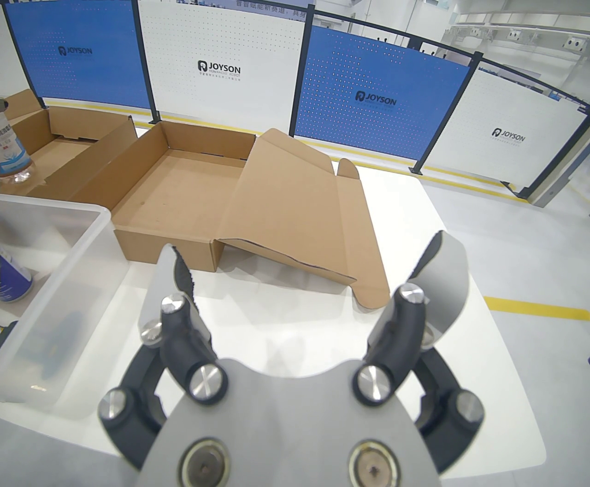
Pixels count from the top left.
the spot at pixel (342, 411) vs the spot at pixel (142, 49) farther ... The spot at pixel (142, 49).
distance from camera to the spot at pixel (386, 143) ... 236 cm.
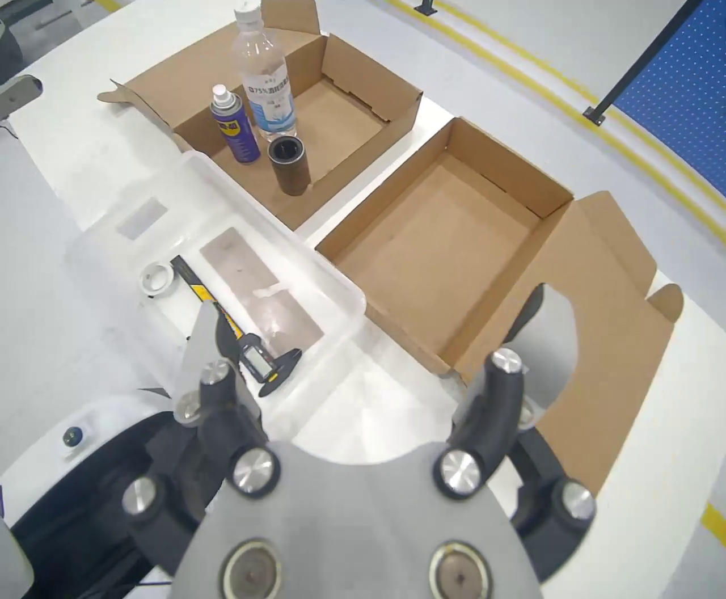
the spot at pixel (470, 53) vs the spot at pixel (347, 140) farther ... The spot at pixel (470, 53).
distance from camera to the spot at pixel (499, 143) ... 40 cm.
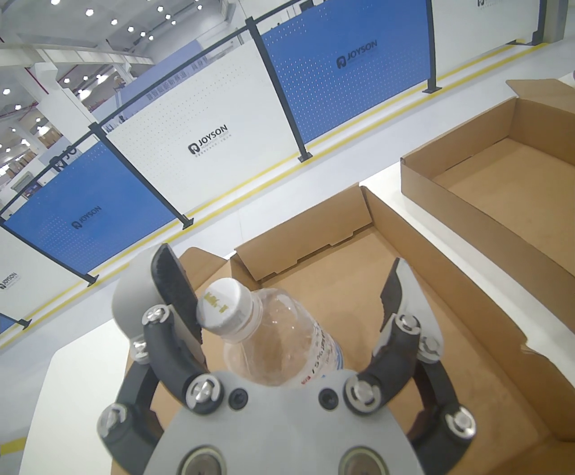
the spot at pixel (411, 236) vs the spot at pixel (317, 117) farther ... The spot at pixel (317, 117).
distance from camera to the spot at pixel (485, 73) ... 184 cm.
